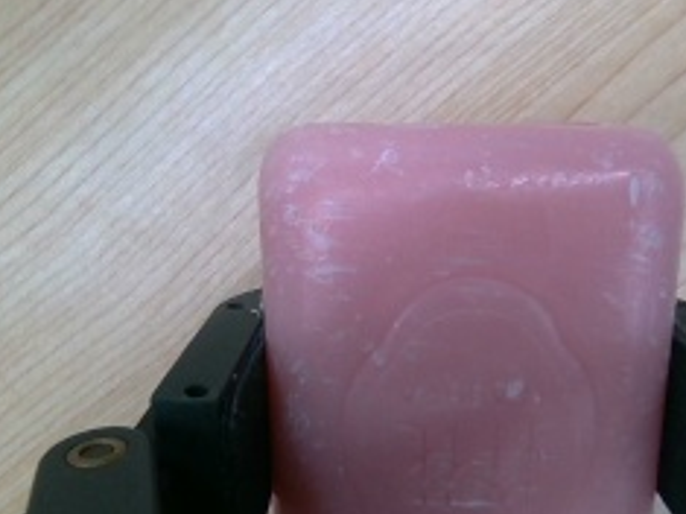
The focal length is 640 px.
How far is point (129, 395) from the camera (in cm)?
14.1
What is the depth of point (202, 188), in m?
0.130
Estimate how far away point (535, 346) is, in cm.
7.4
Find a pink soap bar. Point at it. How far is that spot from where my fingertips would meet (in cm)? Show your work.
Where the fingertips would meet: pixel (445, 369), depth ≈ 11.4 cm
Pink soap bar: pixel (471, 246), depth ≈ 7.2 cm
Ahead = object depth - fingertip depth = 7.2 - 11.4 = -4.2 cm
Right of the fingertips ≈ -0.1 cm
Down from the fingertips ≈ -1.7 cm
Total distance = sqrt(ahead^2 + right^2 + down^2) = sqrt((-4.2)^2 + (-0.1)^2 + (-1.7)^2) = 4.5 cm
